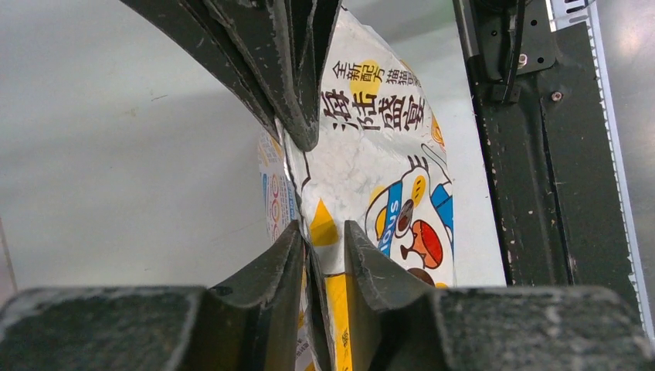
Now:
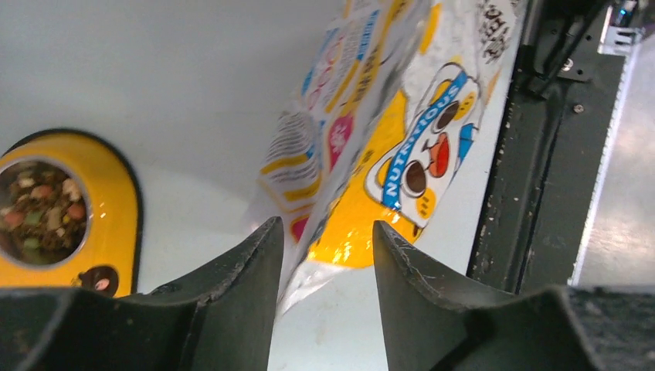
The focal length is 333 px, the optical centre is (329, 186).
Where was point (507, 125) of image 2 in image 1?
[488, 142]
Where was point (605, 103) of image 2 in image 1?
[584, 78]
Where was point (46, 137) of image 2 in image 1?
hidden
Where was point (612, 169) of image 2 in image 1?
[626, 142]
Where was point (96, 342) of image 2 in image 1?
on the gripper
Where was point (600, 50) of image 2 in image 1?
[553, 28]
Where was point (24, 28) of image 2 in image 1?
[46, 230]
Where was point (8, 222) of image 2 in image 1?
out of view
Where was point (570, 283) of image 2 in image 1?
[633, 278]
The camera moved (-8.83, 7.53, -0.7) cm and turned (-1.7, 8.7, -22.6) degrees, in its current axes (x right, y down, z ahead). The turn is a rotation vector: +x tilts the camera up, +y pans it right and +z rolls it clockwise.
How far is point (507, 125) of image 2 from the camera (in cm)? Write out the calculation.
Same point in image 1: (488, 142)
Lens distortion: small
Corrected for the turn = (488, 142) rotated by (1.7, -8.7, 22.6) degrees = (437, 186)
Shift in x = 437 - 507 = -70 px
Pixels from centre = 437 - 329 = 108 px
Depth = (focal length * move right - pixels from centre * move ahead) / shift = (333 * (-8.83) - 108 * (-0.7)) / (-70) = (-2940.39 - (-75.6)) / (-70) = -2864.79 / (-70) = 40.9 cm
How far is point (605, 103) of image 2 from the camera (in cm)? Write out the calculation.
Same point in image 1: (584, 78)
Lens distortion: small
Corrected for the turn = (584, 78) rotated by (1.7, -8.7, 22.6) degrees = (534, 166)
Shift in x = 534 - 605 = -71 px
Pixels from centre = 534 - 329 = 205 px
Depth = (focal length * move right - pixels from centre * move ahead) / shift = (333 * (-8.83) - 205 * (-0.7)) / (-71) = (-2940.39 - (-143.5)) / (-71) = -2796.89 / (-71) = 39.4 cm
